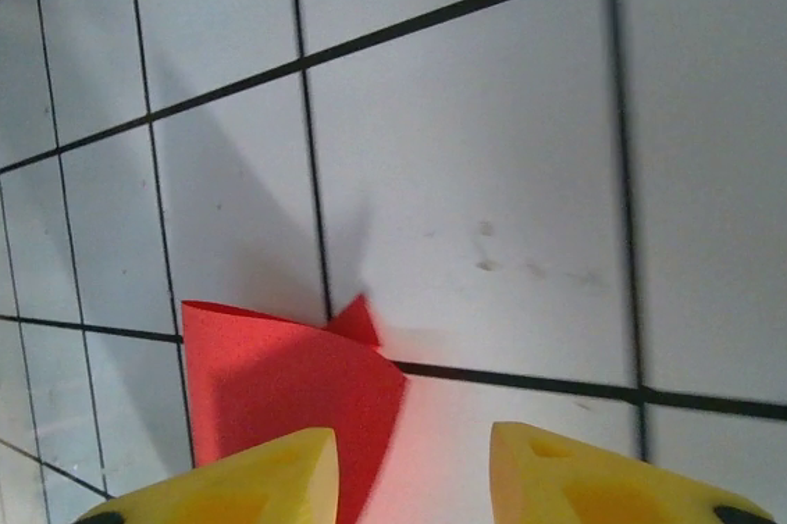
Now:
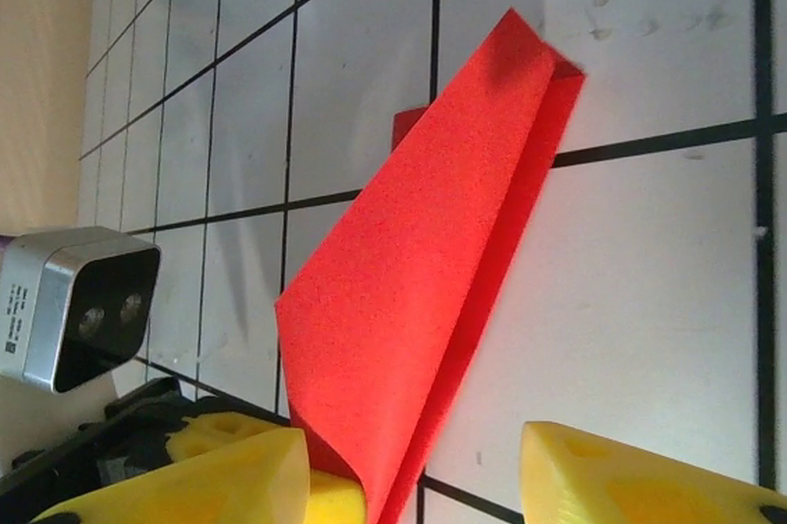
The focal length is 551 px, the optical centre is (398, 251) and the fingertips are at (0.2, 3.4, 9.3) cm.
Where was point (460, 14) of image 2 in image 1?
[348, 214]
